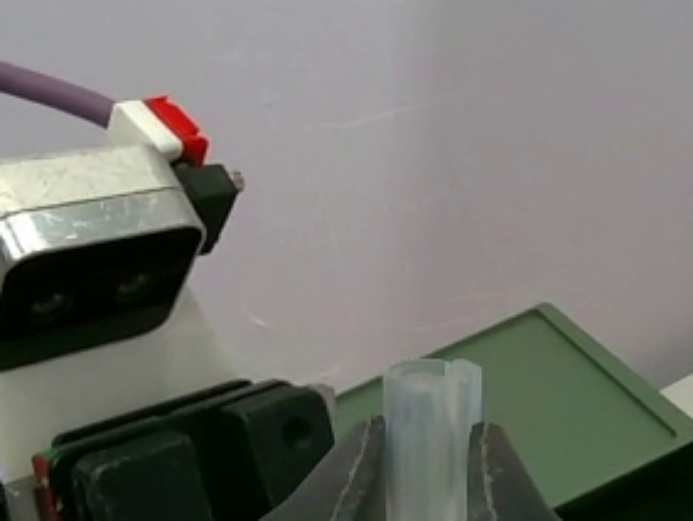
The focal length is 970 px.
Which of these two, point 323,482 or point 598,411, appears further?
point 598,411

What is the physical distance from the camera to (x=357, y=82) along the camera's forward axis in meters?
0.786

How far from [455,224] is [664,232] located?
20.7 centimetres

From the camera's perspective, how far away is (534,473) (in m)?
0.434

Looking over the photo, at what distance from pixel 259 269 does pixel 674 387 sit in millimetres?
393

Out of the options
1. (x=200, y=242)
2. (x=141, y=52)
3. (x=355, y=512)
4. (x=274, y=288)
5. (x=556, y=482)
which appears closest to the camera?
(x=355, y=512)

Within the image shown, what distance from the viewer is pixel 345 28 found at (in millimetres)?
774

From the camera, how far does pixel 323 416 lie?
0.222m

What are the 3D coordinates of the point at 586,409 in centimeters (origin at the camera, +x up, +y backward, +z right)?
(-7.4, -46.6, 11.9)

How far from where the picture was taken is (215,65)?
29.91 inches

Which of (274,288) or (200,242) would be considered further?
(274,288)

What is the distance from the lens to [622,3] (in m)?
0.818

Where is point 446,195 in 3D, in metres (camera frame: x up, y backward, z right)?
(0.055, -0.823, 0.086)

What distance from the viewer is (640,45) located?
0.830 metres

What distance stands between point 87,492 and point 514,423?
0.322 m

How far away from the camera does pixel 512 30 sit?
31.62 inches

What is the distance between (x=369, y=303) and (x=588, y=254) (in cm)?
20.8

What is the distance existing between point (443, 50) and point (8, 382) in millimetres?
637

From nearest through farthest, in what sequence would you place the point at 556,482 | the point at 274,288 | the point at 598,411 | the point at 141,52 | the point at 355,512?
the point at 355,512
the point at 556,482
the point at 598,411
the point at 141,52
the point at 274,288

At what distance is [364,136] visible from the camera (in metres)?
0.796

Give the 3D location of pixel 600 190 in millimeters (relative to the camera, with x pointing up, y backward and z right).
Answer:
(63, -853, 229)

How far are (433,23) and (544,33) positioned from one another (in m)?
0.097

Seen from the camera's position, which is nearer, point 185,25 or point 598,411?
point 598,411
